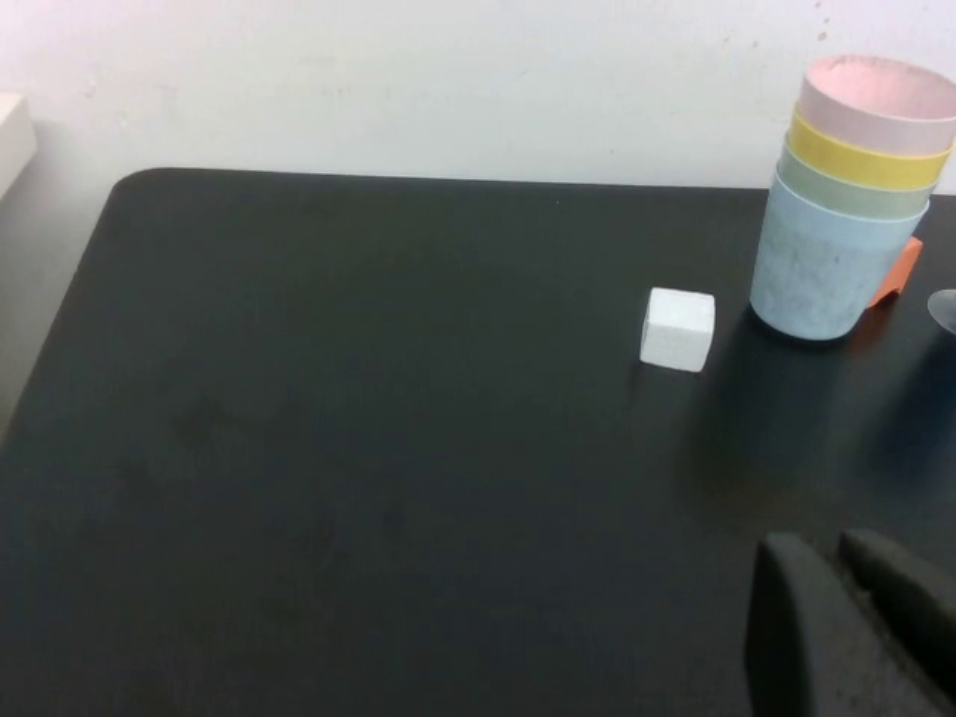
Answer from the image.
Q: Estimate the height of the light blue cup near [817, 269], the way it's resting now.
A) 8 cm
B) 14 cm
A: A
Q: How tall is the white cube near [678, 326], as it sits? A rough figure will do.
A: 3 cm
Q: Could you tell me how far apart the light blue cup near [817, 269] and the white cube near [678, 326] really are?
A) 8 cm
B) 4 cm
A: A
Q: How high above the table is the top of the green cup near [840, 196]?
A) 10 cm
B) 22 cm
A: A
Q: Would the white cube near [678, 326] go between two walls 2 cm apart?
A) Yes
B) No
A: B
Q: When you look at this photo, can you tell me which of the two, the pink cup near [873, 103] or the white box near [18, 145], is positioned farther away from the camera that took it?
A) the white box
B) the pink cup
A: A
